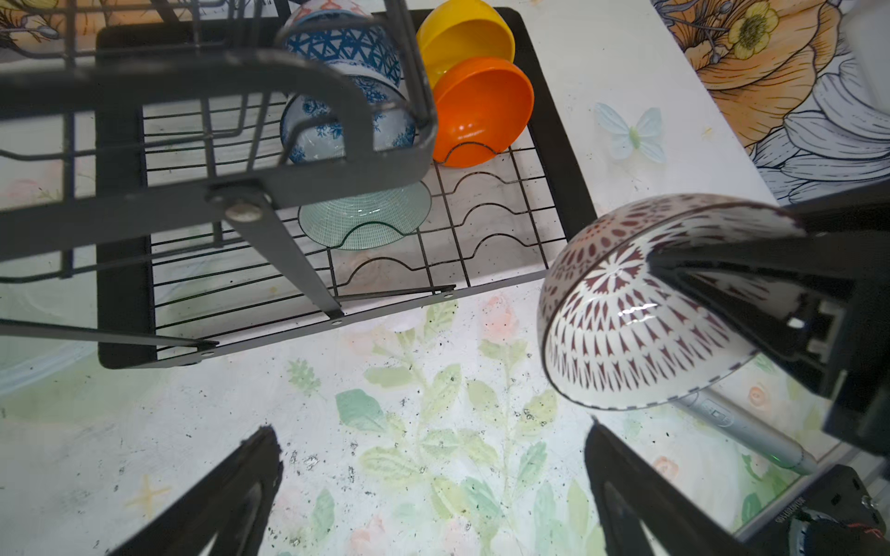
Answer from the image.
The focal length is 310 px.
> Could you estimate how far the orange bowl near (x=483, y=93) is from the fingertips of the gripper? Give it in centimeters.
31.4
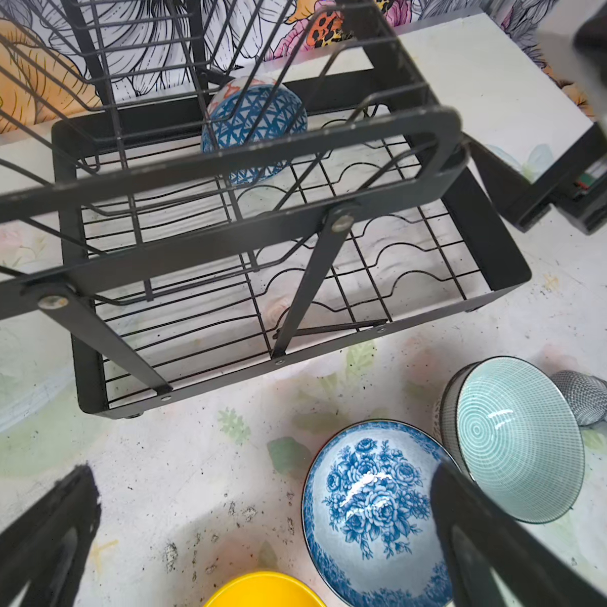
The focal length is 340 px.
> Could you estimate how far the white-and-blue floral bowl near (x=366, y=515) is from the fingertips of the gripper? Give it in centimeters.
23.3
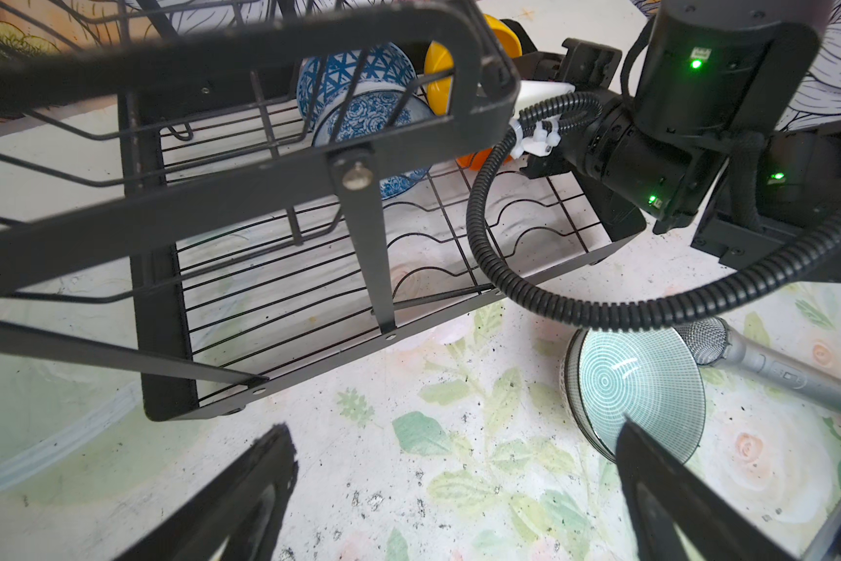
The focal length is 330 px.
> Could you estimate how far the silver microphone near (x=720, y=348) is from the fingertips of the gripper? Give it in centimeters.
32.4
